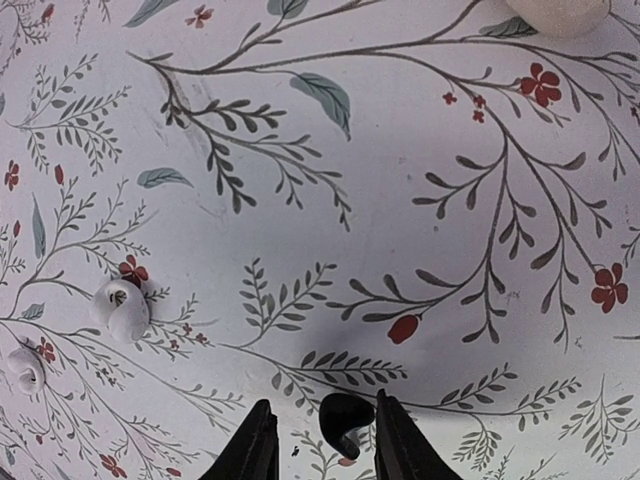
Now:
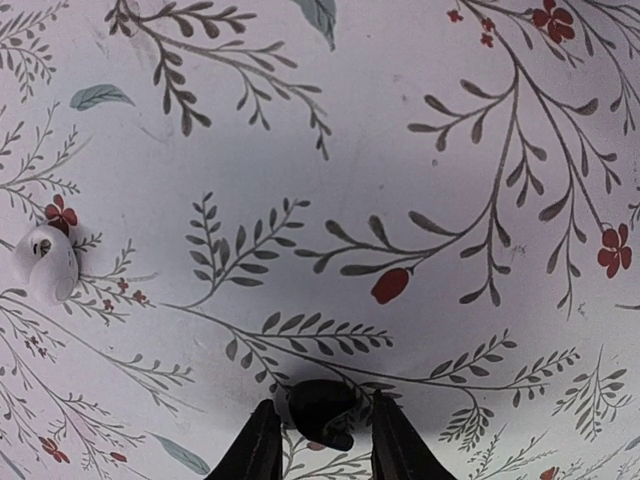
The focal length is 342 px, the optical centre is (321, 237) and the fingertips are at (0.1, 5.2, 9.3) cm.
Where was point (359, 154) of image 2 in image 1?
[374, 226]
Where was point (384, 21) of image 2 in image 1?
[390, 111]
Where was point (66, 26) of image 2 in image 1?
[127, 113]
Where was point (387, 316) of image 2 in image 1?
[402, 353]
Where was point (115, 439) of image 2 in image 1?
[172, 456]
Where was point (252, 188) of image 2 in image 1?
[291, 255]
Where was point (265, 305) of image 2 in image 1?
[303, 345]
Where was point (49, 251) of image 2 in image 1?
[125, 301]
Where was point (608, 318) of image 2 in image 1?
[607, 349]
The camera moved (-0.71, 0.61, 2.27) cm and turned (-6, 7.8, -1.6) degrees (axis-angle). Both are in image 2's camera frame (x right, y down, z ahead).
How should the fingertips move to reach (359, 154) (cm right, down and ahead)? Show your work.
Match in image 1: (374, 226)
Lens distortion: small
With the camera's turn undone = (374, 226) rotated by (6, -7.8, 1.6) degrees = (328, 191)
Disparity in y = 191 − 154 = 37 px
Pixels from centre = 191 − 237 = -46 px
Depth = (focal length × move down − pixels from centre × move ahead) ÷ disparity = (342 × 0.61 − (-46) × 2.27) ÷ 37 = (208.62 − (-104.42)) ÷ 37 = 313.04 ÷ 37 = 8.5 cm
Right of the camera = (x − centre x) × depth ÷ focal length = (359 − 321) × 8.5 ÷ 342 = 0.9 cm
Down from the camera = (y − centre y) × depth ÷ focal length = (154 − 237) × 8.5 ÷ 342 = -2.1 cm
From the fingertips = (right, down, depth) − fingertips = (0.9, -2.1, 8.5) − (0.1, 5.2, 9.3) = (0.8, -7.3, -0.8) cm
Between the fingers? no
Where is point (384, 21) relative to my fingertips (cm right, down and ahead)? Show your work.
Match in image 1: (390, 111)
Lens distortion: too large to triangulate
Depth by eye ≈ 7.4 cm
Right of the camera ≈ 1.6 cm
Down from the camera ≈ -5.5 cm
From the fingertips = (right, down, depth) − fingertips = (1.6, -5.5, 7.4) − (0.1, 5.2, 9.3) = (1.5, -10.7, -1.9) cm
Between the fingers? no
